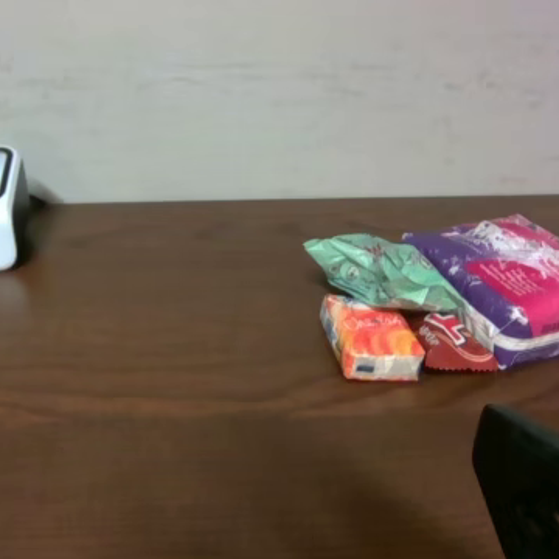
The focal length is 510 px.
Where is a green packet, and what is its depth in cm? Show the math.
Pixel: (376, 269)
Endpoints: (311, 255), (457, 292)
Apparent size = √((457 − 311)² + (292 − 255)²) = 151 px
Physical size ≈ 10.8 cm
Depth = focal length × physical size / apparent size = 510 × 10.8 / 151 = 36.5 cm
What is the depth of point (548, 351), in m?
0.35
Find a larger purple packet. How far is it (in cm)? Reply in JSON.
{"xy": [556, 303], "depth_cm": 33.3}
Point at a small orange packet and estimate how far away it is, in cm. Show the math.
Pixel: (370, 334)
Endpoints: (329, 337), (417, 340)
Apparent size = √((417 − 329)² + (340 − 337)²) = 88 px
Physical size ≈ 5.9 cm
Depth = focal length × physical size / apparent size = 510 × 5.9 / 88 = 34.2 cm
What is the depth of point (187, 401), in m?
0.33
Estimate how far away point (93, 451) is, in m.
0.30
